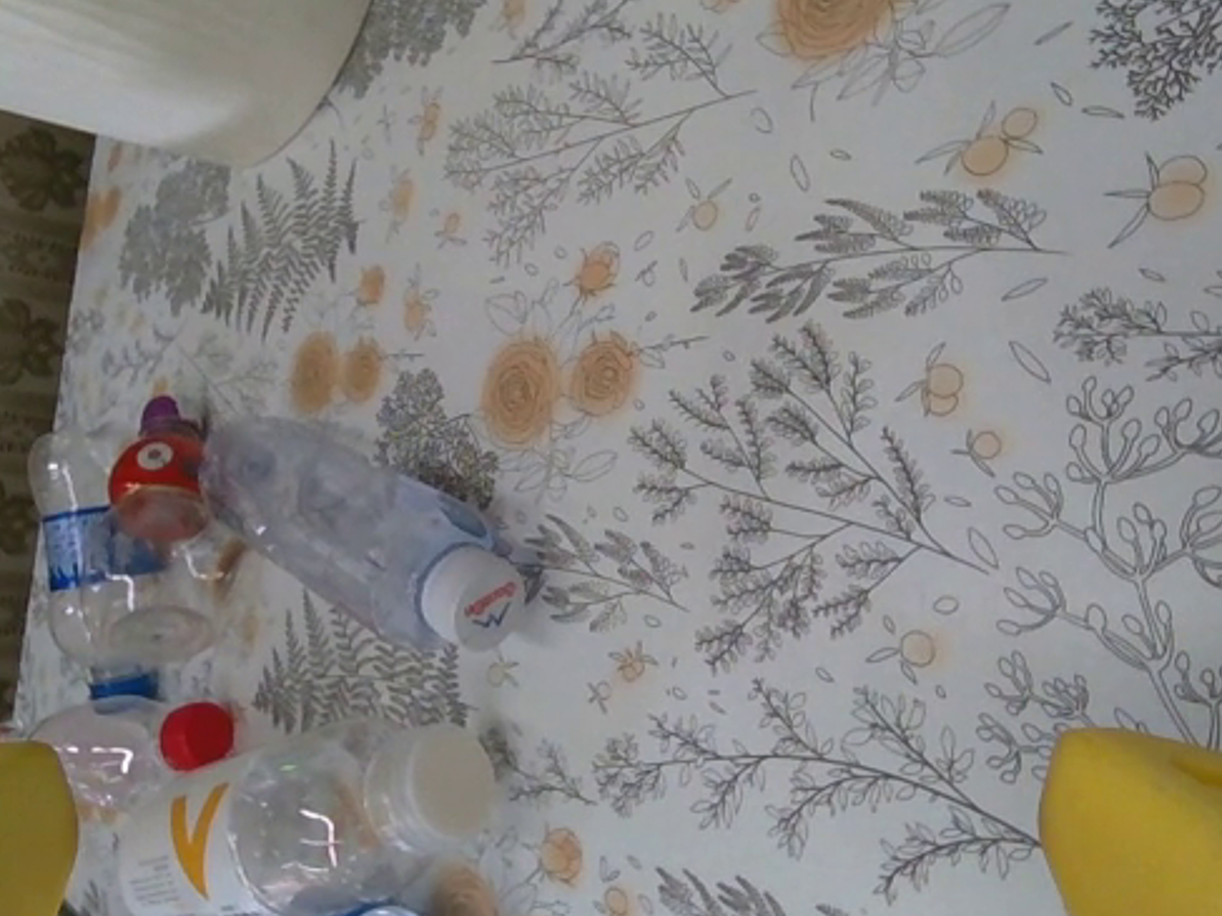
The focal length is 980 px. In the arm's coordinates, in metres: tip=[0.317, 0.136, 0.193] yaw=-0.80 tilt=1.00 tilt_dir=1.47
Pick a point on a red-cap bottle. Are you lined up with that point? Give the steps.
Red-cap bottle: at (196, 731)
Going straight down, the gripper lands at: (1124, 710)
Offset right in the image ≈ -0.397 m
Offset up in the image ≈ -0.015 m
Image right, in the arm's axes = (cos(yaw), sin(yaw)) = (cos(-0.80), sin(-0.80)) = (0.697, -0.717)
Image up, in the arm's axes = (-sin(yaw), cos(yaw)) = (0.717, 0.697)
Move = offset right · image right + offset up · image up = -0.397 · (0.697, -0.717) + (-0.015) · (0.717, 0.697) = (-0.287, 0.274) m
Goal = tip + move = (0.317, 0.136) + (-0.287, 0.274) = (0.030, 0.410) m
Distance to move = √((-0.287)² + 0.274²) = 0.397 m
Lined up (within 0.02 m)? 0.397 ≥ 0.02, so no
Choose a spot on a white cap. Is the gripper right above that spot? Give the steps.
White cap: at (470, 598)
Going straight down, the gripper lands at: (1124, 710)
Offset right in the image ≈ -0.177 m
Offset up in the image ≈ 0.034 m
Image right, in the arm's axes = (cos(yaw), sin(yaw)) = (cos(-0.80), sin(-0.80)) = (0.697, -0.717)
Image up, in the arm's axes = (-sin(yaw), cos(yaw)) = (0.717, 0.697)
Move = offset right · image right + offset up · image up = -0.177 · (0.697, -0.717) + 0.034 · (0.717, 0.697) = (-0.099, 0.151) m
Goal = tip + move = (0.317, 0.136) + (-0.099, 0.151) = (0.218, 0.287) m
Distance to move = √((-0.099)² + 0.151²) = 0.181 m
Lined up (within 0.02 m)? 0.181 ≥ 0.02, so no
